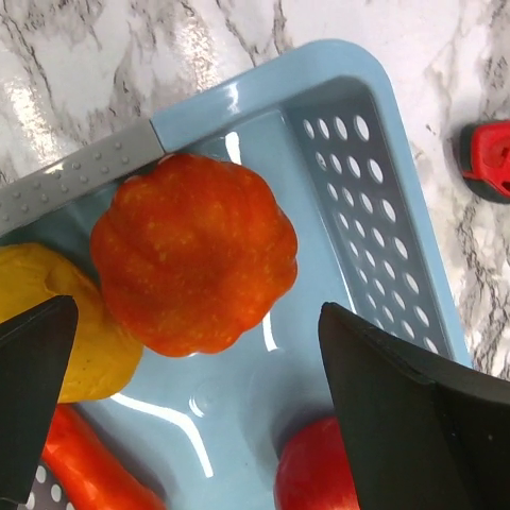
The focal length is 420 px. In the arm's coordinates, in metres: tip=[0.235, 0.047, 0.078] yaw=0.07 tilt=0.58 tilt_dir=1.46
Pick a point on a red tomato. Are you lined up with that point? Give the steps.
Red tomato: at (312, 480)
Going straight down, the gripper lands at: (193, 312)
Offset right in the image: about 0.058 m
Offset up in the image: about -0.100 m
Image right, in the arm's axes = (cos(yaw), sin(yaw)) = (cos(0.07), sin(0.07)) = (0.998, 0.070)
Image up, in the arm's axes = (-sin(yaw), cos(yaw)) = (-0.070, 0.998)
Move = offset right * image right + offset up * image up = 0.058 * (0.998, 0.070) + (-0.100) * (-0.070, 0.998) = (0.065, -0.096) m
Target = tip + move = (0.235, 0.047) + (0.065, -0.096) = (0.300, -0.049) m
Distance to move = sqrt(0.065^2 + (-0.096)^2) = 0.116 m
Lined up (within 0.02 m)? 0.116 >= 0.02, so no
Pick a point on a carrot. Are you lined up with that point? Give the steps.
Carrot: at (96, 482)
Going straight down, the gripper lands at: (193, 312)
Offset right in the image: about -0.050 m
Offset up in the image: about -0.109 m
Image right, in the arm's axes = (cos(yaw), sin(yaw)) = (cos(0.07), sin(0.07)) = (0.998, 0.070)
Image up, in the arm's axes = (-sin(yaw), cos(yaw)) = (-0.070, 0.998)
Move = offset right * image right + offset up * image up = -0.050 * (0.998, 0.070) + (-0.109) * (-0.070, 0.998) = (-0.042, -0.112) m
Target = tip + move = (0.235, 0.047) + (-0.042, -0.112) = (0.193, -0.065) m
Distance to move = sqrt((-0.042)^2 + (-0.112)^2) = 0.120 m
Lined up (within 0.02 m)? 0.120 >= 0.02, so no
